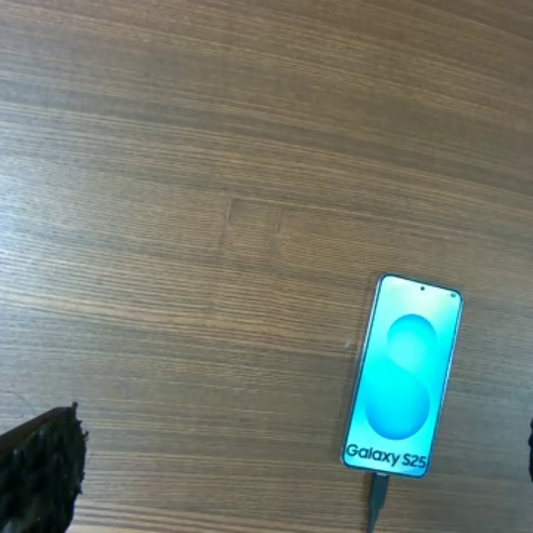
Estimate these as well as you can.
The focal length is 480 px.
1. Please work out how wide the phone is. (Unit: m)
0.069
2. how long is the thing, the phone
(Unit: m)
0.144
